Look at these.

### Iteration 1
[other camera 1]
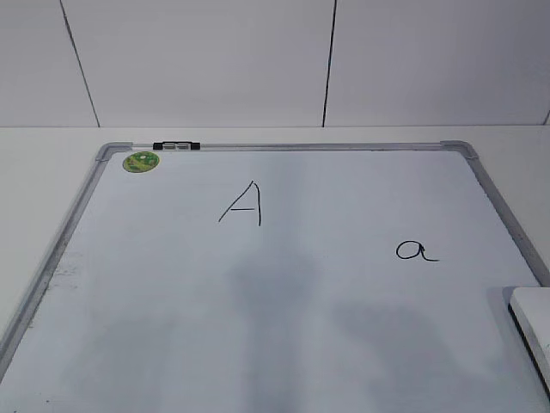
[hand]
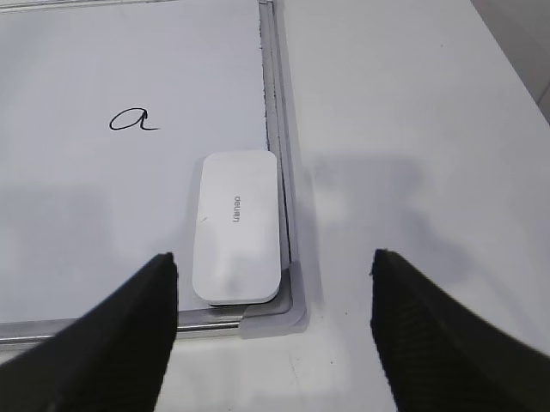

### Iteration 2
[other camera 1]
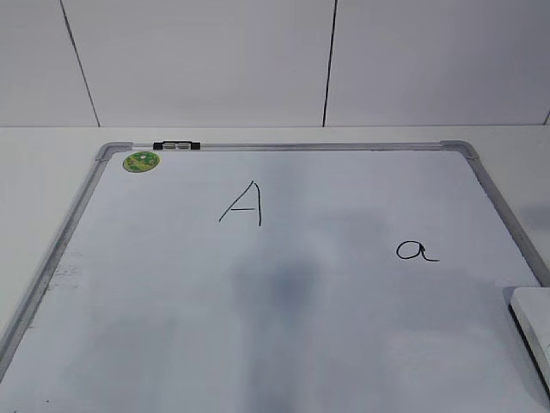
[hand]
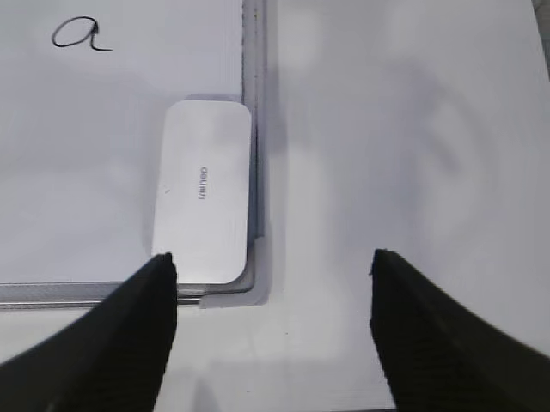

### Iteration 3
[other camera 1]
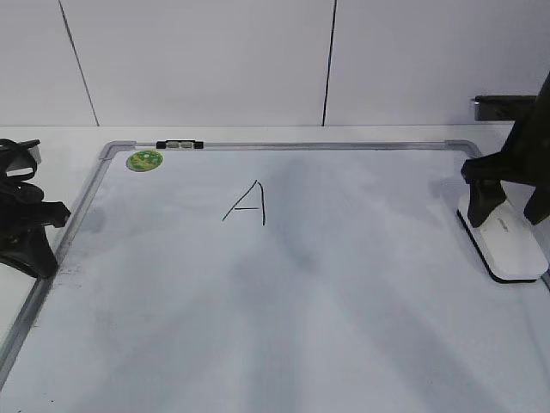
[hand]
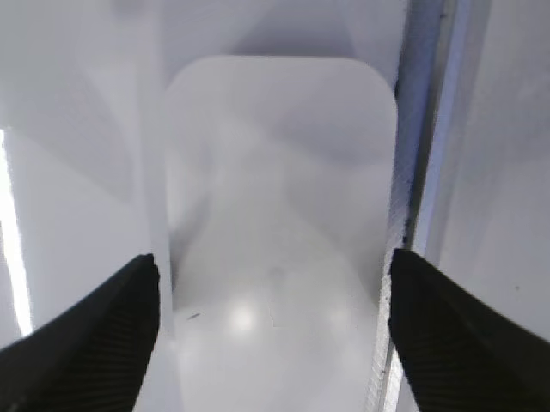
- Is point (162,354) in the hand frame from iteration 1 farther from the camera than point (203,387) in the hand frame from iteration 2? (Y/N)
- N
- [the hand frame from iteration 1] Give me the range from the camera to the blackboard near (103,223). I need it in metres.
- 0.350 m
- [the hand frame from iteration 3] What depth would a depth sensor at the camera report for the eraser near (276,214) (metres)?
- 0.125 m
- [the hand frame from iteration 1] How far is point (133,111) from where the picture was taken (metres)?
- 0.425 m
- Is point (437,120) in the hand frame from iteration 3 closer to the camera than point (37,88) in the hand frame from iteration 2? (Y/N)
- Y
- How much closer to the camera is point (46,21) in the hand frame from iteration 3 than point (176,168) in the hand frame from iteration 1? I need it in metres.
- 0.245 m
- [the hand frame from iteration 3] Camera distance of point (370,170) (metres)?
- 0.120 m
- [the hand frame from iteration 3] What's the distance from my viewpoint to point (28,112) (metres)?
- 0.145 m
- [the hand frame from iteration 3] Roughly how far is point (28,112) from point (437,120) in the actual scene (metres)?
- 0.140 m
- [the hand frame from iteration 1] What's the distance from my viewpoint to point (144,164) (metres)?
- 0.385 m
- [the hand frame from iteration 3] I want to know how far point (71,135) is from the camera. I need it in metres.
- 0.148 m
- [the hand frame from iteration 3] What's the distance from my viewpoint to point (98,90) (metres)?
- 0.142 m
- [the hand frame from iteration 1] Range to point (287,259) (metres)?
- 0.320 m
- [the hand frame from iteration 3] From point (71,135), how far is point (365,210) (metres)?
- 0.104 m
